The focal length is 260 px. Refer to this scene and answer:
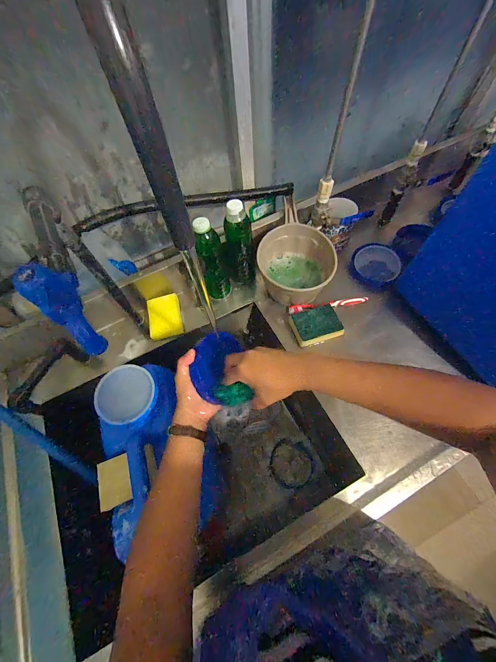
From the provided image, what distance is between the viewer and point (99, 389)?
0.50 metres

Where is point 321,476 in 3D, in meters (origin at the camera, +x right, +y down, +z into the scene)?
(0.212, 0.416, 0.760)

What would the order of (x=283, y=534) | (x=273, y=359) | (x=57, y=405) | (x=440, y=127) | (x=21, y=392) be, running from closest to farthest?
(x=273, y=359) < (x=283, y=534) < (x=21, y=392) < (x=57, y=405) < (x=440, y=127)

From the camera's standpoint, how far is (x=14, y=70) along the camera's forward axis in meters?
0.38

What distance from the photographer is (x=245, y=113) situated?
0.51 meters

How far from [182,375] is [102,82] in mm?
492

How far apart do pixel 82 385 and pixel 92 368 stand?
0.138 ft

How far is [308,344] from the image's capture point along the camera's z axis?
57.4cm

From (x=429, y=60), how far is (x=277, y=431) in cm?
96.3

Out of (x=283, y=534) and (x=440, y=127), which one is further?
(x=440, y=127)

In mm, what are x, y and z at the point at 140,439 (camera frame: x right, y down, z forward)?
(-186, 188, 461)

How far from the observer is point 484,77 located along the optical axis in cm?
68.3

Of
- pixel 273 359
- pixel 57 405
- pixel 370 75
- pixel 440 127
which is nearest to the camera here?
pixel 273 359

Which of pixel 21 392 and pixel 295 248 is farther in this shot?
pixel 295 248

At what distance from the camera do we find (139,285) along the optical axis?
705mm

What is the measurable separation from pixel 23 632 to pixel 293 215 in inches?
34.54

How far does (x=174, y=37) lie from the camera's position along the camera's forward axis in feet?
1.42

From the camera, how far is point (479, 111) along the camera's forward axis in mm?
714

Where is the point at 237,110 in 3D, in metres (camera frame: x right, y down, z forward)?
(-0.019, -0.411, 0.495)

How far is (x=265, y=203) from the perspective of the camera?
68.7 centimetres

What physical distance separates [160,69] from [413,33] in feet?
1.70

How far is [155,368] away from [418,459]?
51.4 centimetres

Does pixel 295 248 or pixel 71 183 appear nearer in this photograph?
pixel 71 183
